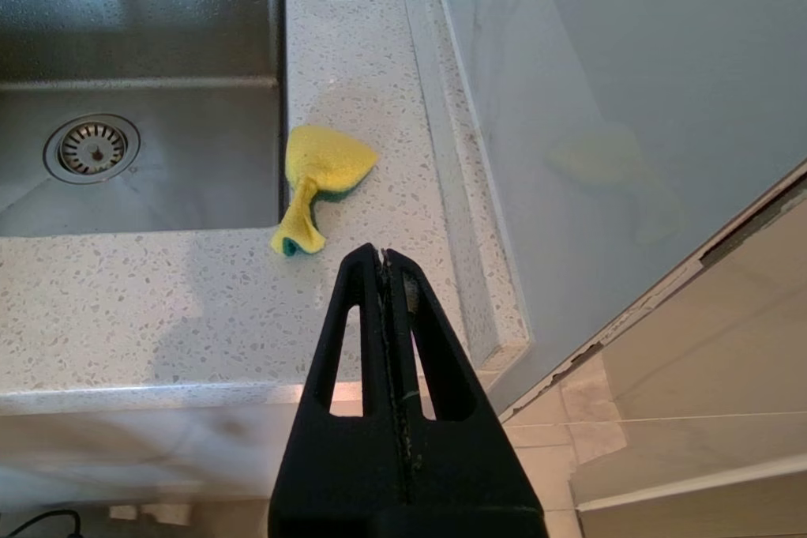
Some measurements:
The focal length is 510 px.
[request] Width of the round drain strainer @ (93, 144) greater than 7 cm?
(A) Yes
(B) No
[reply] (A)
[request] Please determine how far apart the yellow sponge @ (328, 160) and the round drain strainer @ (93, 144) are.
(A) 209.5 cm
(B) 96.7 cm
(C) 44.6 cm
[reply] (C)
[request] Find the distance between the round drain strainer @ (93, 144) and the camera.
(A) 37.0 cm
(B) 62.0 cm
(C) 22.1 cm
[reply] (B)
